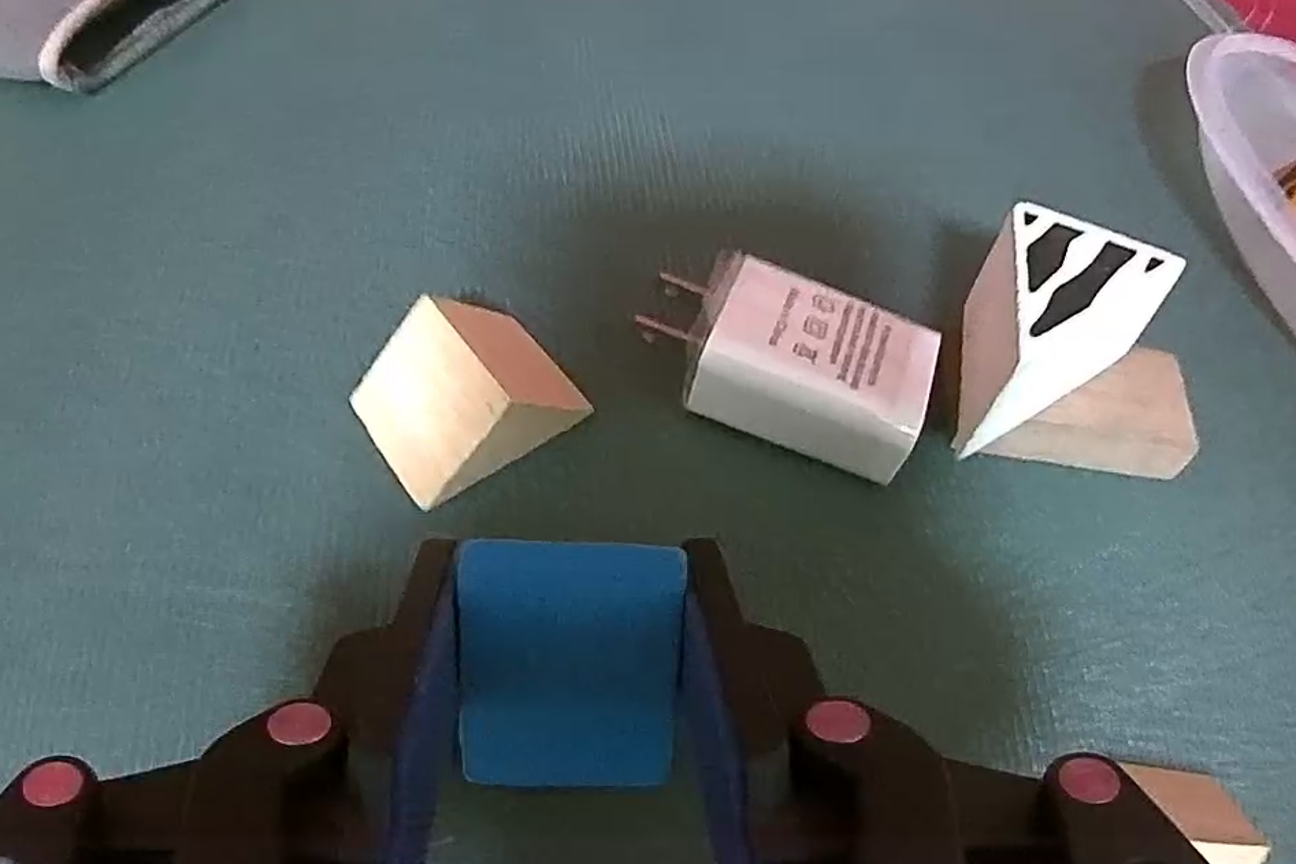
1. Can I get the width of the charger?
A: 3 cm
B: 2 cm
A
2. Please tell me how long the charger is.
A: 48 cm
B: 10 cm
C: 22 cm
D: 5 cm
D
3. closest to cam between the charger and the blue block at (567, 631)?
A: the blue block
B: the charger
A
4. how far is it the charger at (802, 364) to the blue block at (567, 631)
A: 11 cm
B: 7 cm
B
